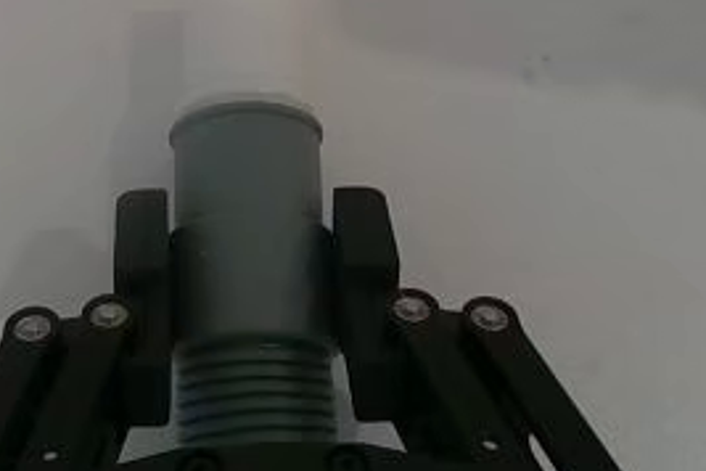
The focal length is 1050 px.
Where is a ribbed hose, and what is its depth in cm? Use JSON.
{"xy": [244, 392], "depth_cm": 14.8}
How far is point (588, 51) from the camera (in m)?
0.203
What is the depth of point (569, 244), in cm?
18.5
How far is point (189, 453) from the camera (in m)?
0.116
